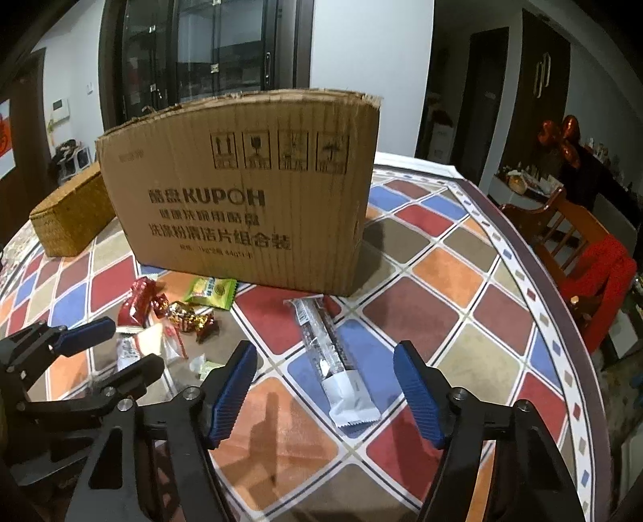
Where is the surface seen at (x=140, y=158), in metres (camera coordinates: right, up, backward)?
(-0.137, 0.087, -0.130)

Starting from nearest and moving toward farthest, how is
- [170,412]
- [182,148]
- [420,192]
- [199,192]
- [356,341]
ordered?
1. [170,412]
2. [182,148]
3. [199,192]
4. [356,341]
5. [420,192]

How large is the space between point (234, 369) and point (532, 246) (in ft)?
2.61

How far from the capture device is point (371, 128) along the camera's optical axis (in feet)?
0.37

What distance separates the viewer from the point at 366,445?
124 mm

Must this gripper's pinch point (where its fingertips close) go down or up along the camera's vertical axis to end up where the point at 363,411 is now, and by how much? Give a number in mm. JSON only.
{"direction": "down", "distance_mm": 45}

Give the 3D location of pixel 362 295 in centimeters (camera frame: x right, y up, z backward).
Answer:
(3.3, -1.6, -21.3)

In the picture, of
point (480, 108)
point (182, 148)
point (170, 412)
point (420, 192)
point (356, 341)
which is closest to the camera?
point (170, 412)

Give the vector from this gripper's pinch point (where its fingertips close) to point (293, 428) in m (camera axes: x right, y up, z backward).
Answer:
(-0.020, -0.056, -0.002)

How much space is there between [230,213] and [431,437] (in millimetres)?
169

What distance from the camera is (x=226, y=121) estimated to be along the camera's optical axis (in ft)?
0.37

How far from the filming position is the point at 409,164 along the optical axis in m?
0.51

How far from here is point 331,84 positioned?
38.47 inches

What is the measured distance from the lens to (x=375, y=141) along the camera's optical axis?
0.12 meters

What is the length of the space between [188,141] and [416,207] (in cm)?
31.3

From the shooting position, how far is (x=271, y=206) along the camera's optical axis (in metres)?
0.15

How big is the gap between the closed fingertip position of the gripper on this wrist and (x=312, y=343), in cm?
3.7

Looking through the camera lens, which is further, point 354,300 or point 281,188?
point 354,300

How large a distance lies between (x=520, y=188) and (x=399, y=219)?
206.2 centimetres

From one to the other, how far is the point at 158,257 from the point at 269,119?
0.590ft

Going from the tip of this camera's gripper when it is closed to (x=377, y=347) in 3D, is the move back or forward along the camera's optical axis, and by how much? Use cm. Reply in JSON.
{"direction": "forward", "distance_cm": 4.8}

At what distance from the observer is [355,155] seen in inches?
4.77

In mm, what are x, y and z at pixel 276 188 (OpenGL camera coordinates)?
(-30, 54, -142)

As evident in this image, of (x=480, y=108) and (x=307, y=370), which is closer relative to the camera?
(x=307, y=370)

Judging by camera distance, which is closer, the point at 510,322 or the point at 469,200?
the point at 510,322

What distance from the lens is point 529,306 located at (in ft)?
0.68

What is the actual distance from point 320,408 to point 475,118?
131.34 inches
